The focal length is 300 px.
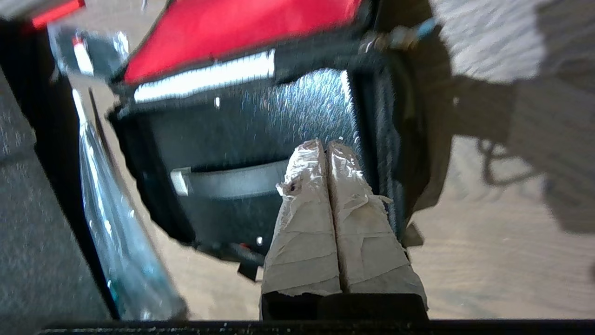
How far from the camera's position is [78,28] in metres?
0.58

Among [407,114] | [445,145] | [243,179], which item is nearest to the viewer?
[407,114]

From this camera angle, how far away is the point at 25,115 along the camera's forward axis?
1.978 ft

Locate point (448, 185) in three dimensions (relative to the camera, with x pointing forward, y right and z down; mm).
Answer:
(355, 177, 20)

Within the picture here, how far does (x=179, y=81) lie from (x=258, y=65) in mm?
93

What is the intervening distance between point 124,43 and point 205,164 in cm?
38.4

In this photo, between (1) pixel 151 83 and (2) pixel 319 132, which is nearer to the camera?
(2) pixel 319 132

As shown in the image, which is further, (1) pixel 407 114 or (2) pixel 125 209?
(2) pixel 125 209

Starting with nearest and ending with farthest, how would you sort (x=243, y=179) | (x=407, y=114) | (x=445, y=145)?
1. (x=407, y=114)
2. (x=243, y=179)
3. (x=445, y=145)

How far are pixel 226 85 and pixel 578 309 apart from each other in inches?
17.69

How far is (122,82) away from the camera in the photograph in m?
0.33

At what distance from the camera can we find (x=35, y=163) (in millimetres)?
601

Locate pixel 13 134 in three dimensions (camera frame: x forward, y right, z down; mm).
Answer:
(553, -535, -66)

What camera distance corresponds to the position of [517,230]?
33.8 centimetres

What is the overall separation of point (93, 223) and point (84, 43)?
0.40 m

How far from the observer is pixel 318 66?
0.22 meters

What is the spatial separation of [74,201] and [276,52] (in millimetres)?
701

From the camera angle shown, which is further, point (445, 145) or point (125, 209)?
point (125, 209)

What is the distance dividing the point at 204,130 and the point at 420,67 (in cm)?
24.0

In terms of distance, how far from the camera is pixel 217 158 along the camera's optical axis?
0.31 meters

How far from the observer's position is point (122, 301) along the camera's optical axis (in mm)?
688

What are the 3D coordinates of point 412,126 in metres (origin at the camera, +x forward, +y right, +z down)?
(0.225, 0.085, -0.032)

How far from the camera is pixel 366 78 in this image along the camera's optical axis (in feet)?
0.69
